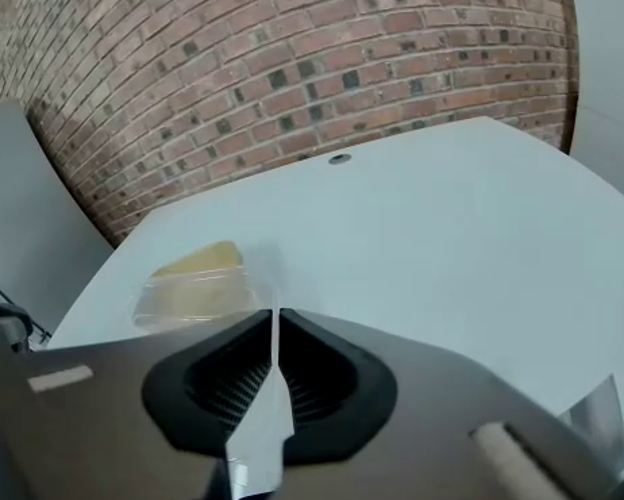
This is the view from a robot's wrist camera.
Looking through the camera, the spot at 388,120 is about 49.5 centimeters away.
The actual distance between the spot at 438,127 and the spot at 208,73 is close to 64.3 centimeters.
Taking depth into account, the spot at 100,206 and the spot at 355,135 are 111.0 centimeters apart.
